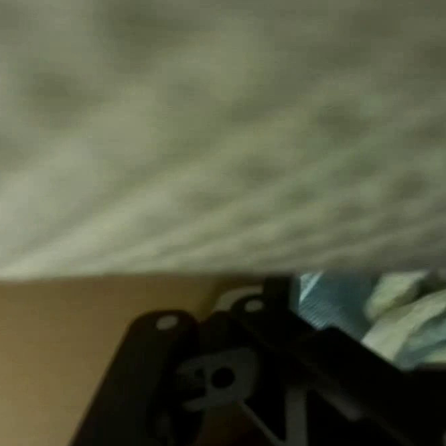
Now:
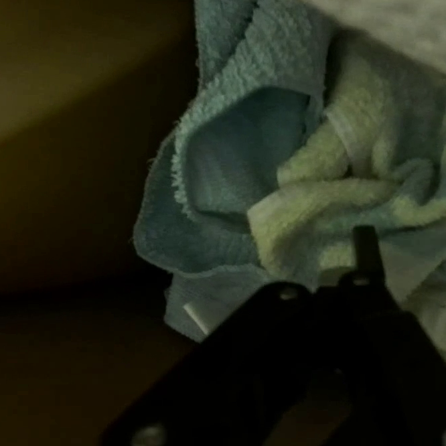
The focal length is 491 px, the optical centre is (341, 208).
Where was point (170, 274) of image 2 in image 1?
hidden
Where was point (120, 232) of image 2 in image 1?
hidden
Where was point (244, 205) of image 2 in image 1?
hidden
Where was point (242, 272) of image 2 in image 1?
hidden
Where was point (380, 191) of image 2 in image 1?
out of view
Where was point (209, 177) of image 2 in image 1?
hidden
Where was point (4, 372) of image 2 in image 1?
out of view
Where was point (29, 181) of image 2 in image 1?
hidden
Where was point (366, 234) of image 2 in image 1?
on the gripper
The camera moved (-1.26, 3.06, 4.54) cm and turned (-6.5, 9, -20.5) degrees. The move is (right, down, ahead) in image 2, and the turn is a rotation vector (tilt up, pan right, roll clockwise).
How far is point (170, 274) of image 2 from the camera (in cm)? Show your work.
In image 1: hidden, so can't triangulate
Depth by eye ≈ 28.9 cm
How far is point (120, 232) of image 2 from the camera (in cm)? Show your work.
In image 1: hidden, so can't triangulate
Depth by eye ≈ 25.0 cm
